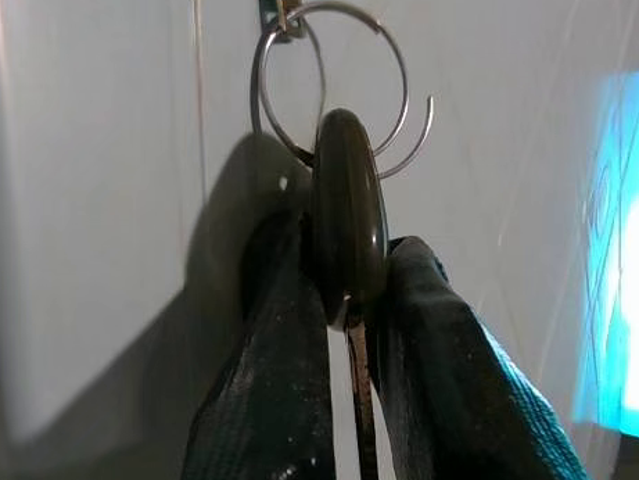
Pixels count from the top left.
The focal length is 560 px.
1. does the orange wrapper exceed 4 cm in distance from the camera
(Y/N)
There isn't an orange wrapper in this view.
2. How far apart, point to point, are the key located at x=349, y=206 and point x=79, y=293? (in centimeters)
4.0 cm.
3. From this vantage point, how far off is point x=144, y=312? (in centimeters)
8.3 cm.
